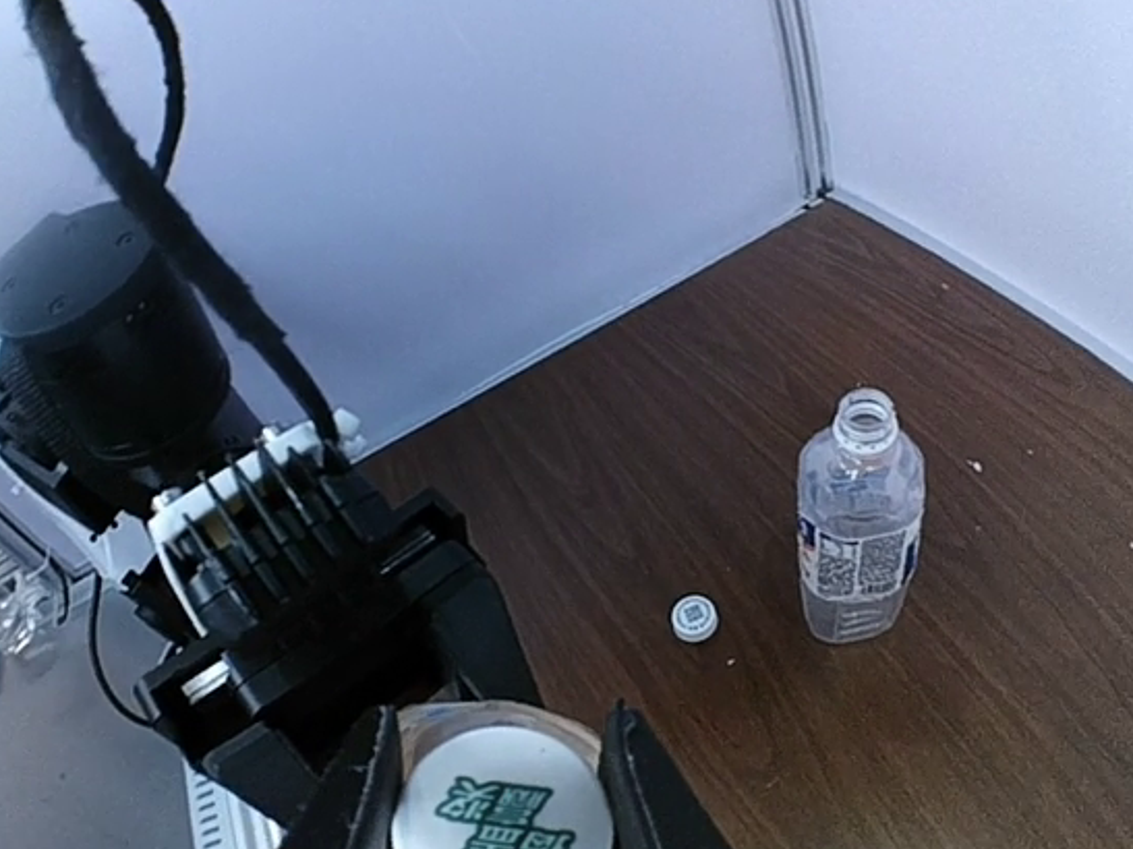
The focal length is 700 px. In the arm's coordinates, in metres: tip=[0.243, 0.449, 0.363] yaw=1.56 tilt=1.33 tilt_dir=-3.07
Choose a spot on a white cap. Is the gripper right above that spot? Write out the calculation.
White cap: pixel (500, 794)
Spot straight below the gripper: (499, 746)
Gap right in the image ≈ 0.002 m
Gap up in the image ≈ -0.011 m
Image right, in the arm's axes = (cos(yaw), sin(yaw)) = (cos(1.56), sin(1.56)) = (0.011, 1.000)
Image up, in the arm's axes = (-sin(yaw), cos(yaw)) = (-1.000, 0.011)
Move = gap right · image right + gap up · image up = 0.002 · (0.011, 1.000) + (-0.011) · (-1.000, 0.011) = (0.011, 0.002) m
New position = tip + move = (0.243, 0.449) + (0.011, 0.002) = (0.254, 0.451) m
Distance to move = √(0.011² + 0.002²) = 0.011 m
Lined up (within 0.02 m)? 0.011 < 0.02, so yes
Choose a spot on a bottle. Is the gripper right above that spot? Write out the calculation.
Bottle: pixel (862, 469)
Spot straight below the gripper: (499, 746)
Gap right in the image ≈ 0.122 m
Gap up in the image ≈ 0.162 m
Image right, in the arm's axes = (cos(yaw), sin(yaw)) = (cos(1.56), sin(1.56)) = (0.011, 1.000)
Image up, in the arm's axes = (-sin(yaw), cos(yaw)) = (-1.000, 0.011)
Move = gap right · image right + gap up · image up = 0.122 · (0.011, 1.000) + 0.162 · (-1.000, 0.011) = (-0.161, 0.124) m
New position = tip + move = (0.243, 0.449) + (-0.161, 0.124) = (0.082, 0.573) m
Distance to move = √((-0.161)² + 0.124²) = 0.203 m
Lined up (within 0.02 m)? 0.203 ≥ 0.02, so no
